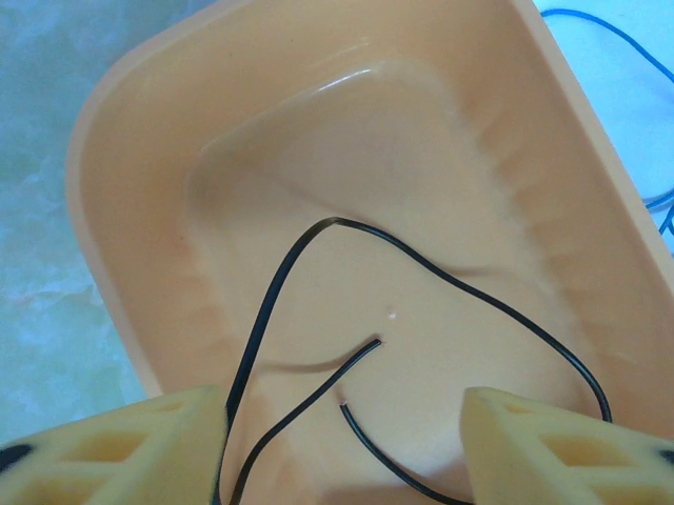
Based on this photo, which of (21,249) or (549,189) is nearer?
(549,189)

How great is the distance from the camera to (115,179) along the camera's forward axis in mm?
147

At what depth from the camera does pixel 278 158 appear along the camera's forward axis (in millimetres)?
191

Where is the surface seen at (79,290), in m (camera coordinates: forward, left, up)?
(0.198, 0.124, -0.019)

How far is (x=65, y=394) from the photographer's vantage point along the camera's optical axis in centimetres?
19.6

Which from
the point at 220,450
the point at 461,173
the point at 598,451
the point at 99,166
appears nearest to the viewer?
the point at 598,451

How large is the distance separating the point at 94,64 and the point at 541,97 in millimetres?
203

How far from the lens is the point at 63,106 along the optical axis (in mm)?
202

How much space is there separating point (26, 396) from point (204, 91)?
0.168 metres

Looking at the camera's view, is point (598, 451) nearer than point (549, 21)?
Yes

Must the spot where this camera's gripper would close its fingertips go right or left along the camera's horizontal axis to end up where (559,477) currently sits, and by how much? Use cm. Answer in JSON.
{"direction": "right", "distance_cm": 3.0}

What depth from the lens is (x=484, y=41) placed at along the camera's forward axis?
147 mm

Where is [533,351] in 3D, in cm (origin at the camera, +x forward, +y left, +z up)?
(18.3, -8.7, -4.4)

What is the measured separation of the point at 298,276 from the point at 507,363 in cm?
10.1

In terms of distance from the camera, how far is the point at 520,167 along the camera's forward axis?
0.167m

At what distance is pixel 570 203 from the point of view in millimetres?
148

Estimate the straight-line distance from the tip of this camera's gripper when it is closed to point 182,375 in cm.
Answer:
7.4

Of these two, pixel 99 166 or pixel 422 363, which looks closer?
pixel 99 166

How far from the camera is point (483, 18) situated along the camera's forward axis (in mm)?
140

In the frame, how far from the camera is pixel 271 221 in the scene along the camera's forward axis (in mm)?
191

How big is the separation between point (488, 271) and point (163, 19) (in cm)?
19.8

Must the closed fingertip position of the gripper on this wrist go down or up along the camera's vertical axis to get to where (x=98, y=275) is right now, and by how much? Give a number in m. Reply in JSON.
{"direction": "up", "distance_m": 0.022}

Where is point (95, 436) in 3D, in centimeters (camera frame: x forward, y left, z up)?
(7.1, 4.2, -3.2)

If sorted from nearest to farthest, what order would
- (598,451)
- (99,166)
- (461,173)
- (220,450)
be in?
1. (598,451)
2. (220,450)
3. (99,166)
4. (461,173)

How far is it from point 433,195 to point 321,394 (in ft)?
0.339

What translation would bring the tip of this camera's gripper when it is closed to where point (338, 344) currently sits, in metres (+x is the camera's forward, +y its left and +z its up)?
(0.093, 0.000, -0.012)

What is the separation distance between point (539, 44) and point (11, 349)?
10.10 inches
